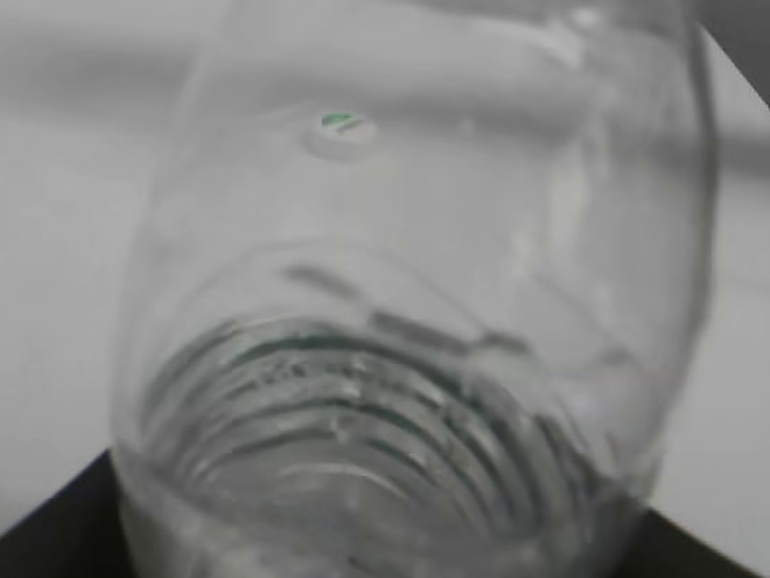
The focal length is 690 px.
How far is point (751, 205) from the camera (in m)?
0.342
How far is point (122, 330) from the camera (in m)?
0.236
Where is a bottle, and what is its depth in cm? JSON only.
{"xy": [420, 275], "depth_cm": 27.8}
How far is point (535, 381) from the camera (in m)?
0.240
